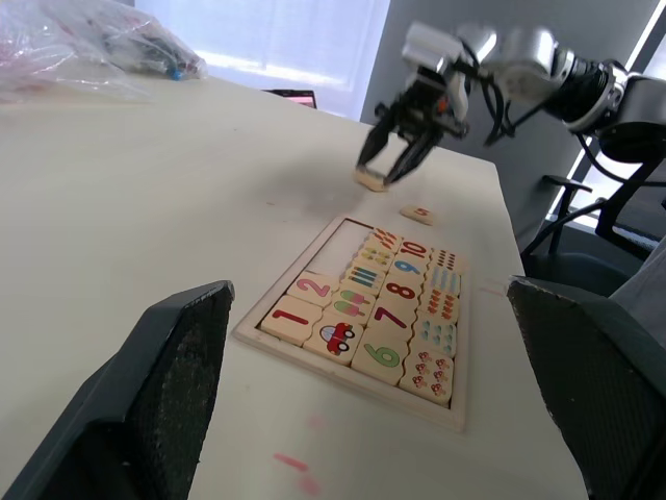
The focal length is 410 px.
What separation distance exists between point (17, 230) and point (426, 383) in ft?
0.854

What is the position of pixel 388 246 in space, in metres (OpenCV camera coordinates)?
(0.047, -0.002, 0.351)

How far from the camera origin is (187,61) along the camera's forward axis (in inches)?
28.80

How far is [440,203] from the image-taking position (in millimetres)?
492

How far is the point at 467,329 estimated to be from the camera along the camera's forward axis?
0.277m

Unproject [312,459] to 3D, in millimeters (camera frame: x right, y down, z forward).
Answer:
(-9, 88, 171)

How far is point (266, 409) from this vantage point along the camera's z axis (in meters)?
0.186

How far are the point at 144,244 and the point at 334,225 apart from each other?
6.29 inches

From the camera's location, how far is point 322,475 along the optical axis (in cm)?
16.6

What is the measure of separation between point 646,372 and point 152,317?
0.265 feet

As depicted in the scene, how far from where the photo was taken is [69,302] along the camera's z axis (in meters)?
0.211

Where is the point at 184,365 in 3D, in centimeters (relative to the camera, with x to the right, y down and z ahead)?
(-2.6, 2.1, 7.3)

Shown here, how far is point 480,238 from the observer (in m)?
0.431

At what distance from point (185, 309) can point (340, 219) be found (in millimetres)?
312

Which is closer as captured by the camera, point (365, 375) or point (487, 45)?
point (365, 375)

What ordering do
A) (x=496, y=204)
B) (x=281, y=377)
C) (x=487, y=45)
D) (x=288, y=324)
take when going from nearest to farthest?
(x=281, y=377)
(x=288, y=324)
(x=487, y=45)
(x=496, y=204)

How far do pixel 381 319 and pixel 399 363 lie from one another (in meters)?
0.036

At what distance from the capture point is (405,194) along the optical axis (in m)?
0.491

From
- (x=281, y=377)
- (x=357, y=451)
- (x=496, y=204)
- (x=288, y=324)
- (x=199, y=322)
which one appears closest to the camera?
(x=199, y=322)

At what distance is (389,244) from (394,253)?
16mm

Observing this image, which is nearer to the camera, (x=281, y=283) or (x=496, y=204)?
(x=281, y=283)

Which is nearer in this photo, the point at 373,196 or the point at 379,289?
the point at 379,289

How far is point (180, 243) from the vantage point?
285 millimetres
